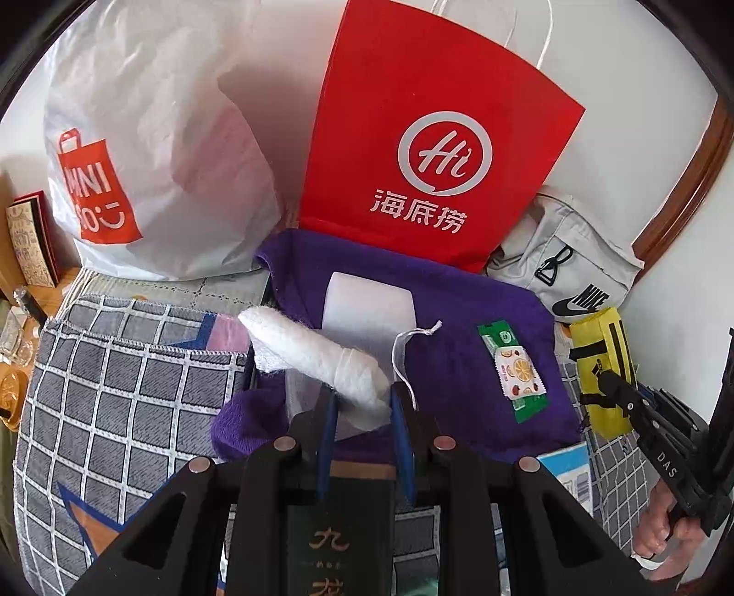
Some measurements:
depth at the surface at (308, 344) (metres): 0.12
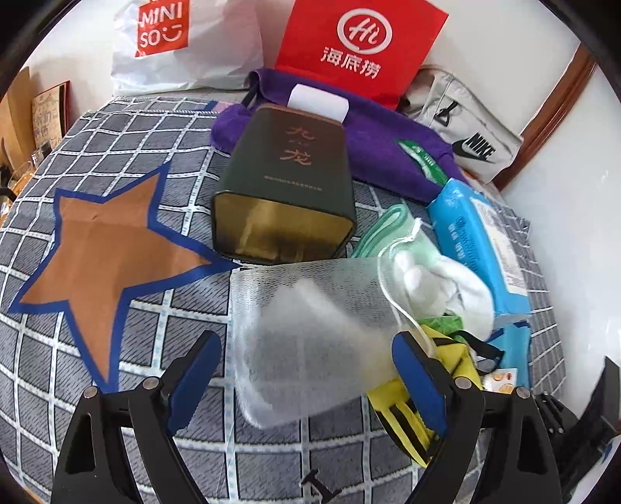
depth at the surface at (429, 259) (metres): 0.16
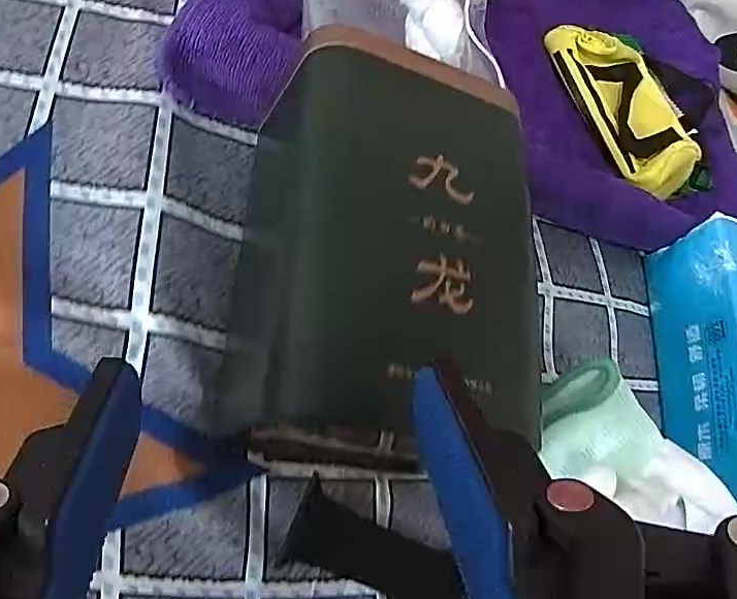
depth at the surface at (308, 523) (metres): 0.19
